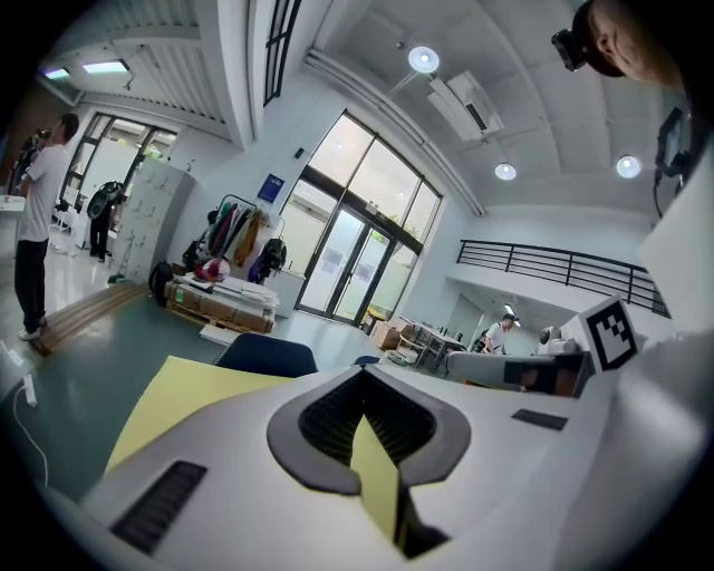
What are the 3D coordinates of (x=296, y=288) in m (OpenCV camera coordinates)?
(-1.099, 0.064, 2.854)

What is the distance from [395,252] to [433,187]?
2.42m

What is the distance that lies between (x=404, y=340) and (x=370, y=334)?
833 millimetres

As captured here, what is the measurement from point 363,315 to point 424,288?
187.3cm

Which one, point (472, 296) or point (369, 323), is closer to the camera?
point (369, 323)

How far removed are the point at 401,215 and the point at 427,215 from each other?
1.05m

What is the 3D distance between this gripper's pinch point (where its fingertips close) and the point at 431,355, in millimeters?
4100

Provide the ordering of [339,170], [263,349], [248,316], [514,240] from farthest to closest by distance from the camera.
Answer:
[514,240]
[339,170]
[248,316]
[263,349]

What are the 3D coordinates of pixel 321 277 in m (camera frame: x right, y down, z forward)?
(-0.799, -0.162, 3.582)

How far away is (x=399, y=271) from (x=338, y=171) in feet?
9.38

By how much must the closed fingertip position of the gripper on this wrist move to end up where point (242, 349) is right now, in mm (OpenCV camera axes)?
(-412, 173, 389)

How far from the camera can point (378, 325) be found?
3.70 meters

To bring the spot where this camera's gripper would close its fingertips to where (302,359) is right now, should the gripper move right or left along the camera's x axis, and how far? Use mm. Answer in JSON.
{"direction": "left", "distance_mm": 232}

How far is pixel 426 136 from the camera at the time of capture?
301.5cm

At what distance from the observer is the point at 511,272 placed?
138.12 inches

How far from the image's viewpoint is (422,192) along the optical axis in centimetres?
429.1

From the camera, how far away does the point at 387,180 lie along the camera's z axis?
12.239 feet

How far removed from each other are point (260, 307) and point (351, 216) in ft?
8.81

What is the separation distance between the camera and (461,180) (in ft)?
12.49

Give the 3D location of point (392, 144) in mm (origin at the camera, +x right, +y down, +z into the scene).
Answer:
(831, -3533, 3494)

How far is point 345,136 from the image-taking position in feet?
9.90

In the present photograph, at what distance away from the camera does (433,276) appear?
15.111 feet

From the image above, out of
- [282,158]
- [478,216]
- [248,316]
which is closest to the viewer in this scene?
[248,316]

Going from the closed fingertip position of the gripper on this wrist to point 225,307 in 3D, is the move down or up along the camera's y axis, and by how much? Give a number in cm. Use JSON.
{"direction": "down", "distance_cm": 19.2}

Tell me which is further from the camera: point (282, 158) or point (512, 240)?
point (512, 240)

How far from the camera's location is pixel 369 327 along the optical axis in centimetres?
397.3

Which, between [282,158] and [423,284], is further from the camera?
[423,284]
